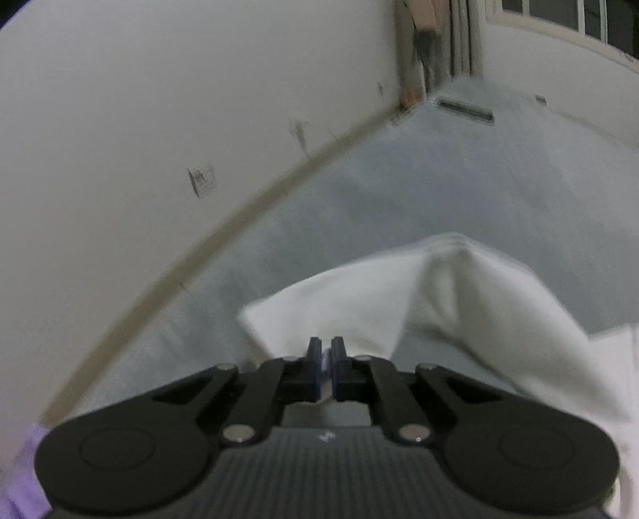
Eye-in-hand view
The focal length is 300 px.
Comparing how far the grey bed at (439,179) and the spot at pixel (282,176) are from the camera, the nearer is the grey bed at (439,179).
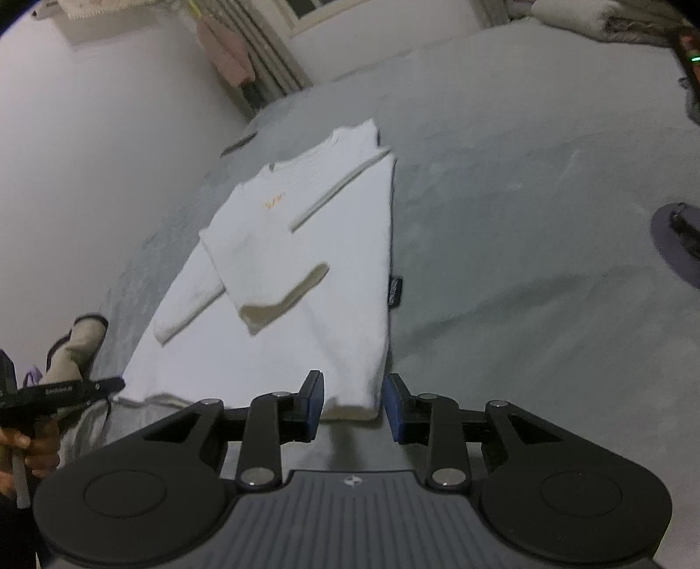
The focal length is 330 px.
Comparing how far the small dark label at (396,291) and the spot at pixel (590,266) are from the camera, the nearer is the spot at pixel (590,266).
